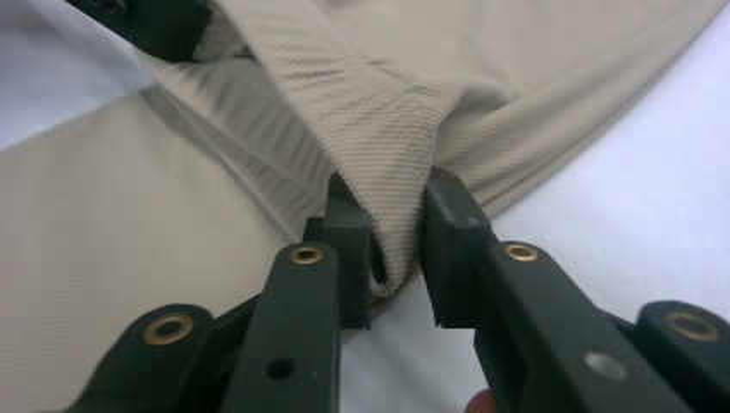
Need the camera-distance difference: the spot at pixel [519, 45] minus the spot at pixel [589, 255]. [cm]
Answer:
4.7
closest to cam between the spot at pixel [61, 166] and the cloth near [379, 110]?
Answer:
cloth near [379, 110]
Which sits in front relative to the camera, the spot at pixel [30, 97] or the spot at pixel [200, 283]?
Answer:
spot at pixel [200, 283]
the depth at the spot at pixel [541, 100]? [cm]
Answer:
13.7
